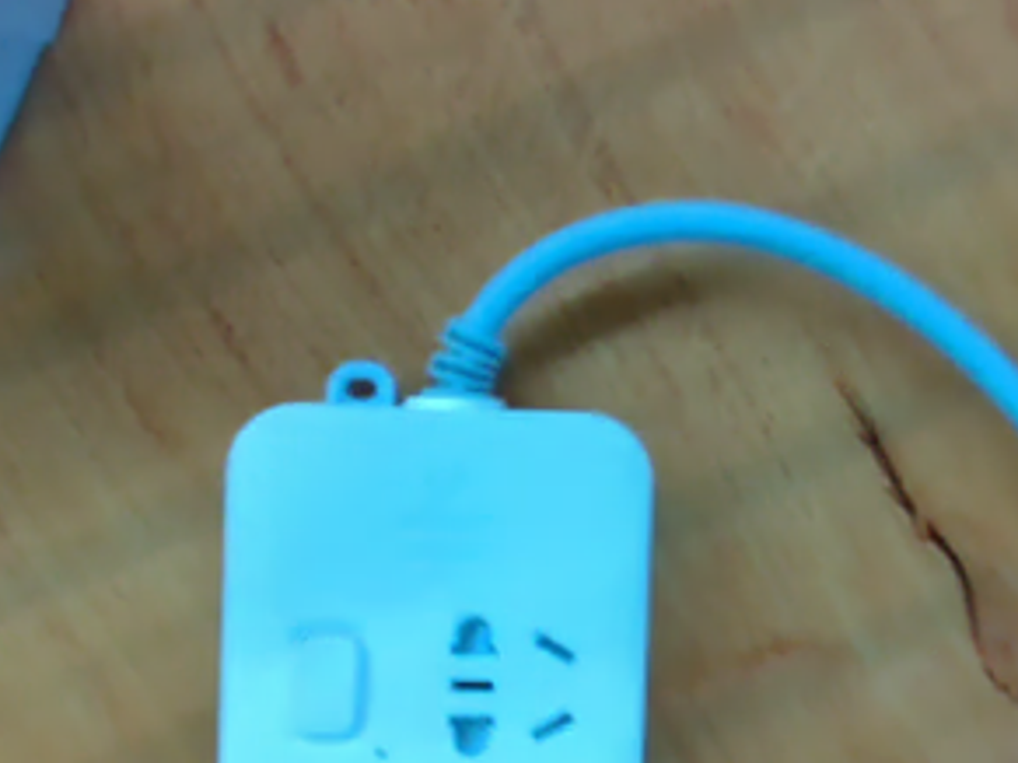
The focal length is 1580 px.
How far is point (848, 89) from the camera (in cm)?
30.7
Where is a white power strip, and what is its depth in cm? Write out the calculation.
Pixel: (442, 523)
Edge pixels: (220, 681), (643, 697)
Span in pixels = sqrt((643 - 220)^2 + (697 - 681)^2) = 423 px
True span: about 7.4 cm
Distance from the camera = focal length * true span / span in pixels = 1580 * 7.4 / 423 = 27.6 cm
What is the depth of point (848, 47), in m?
0.306
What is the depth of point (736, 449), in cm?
30.9
